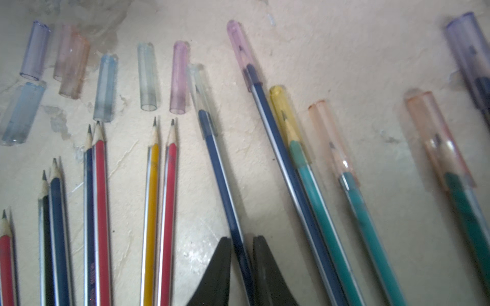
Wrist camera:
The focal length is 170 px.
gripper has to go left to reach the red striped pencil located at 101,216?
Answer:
Yep
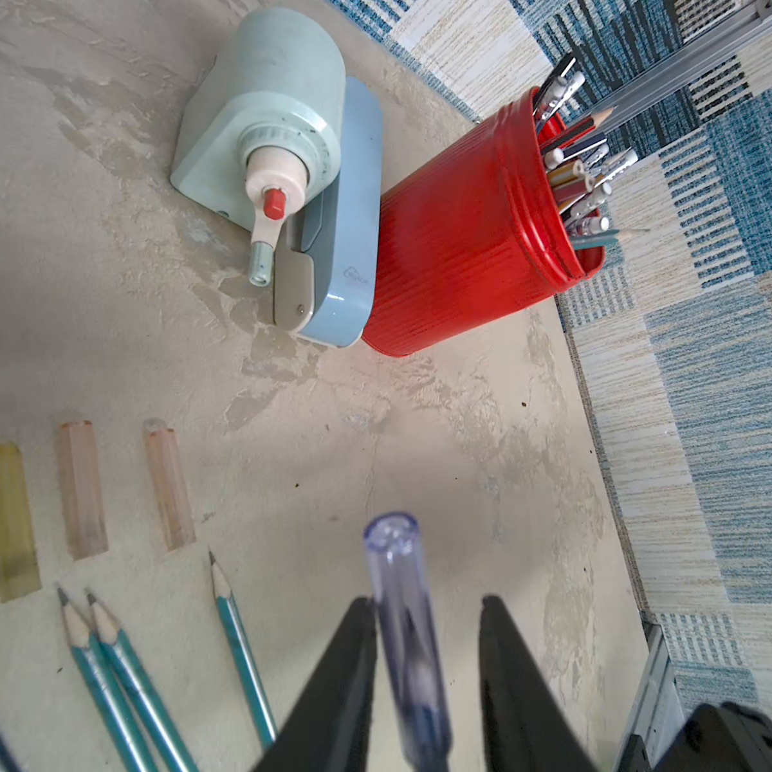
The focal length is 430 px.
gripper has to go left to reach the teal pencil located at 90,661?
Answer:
Yep
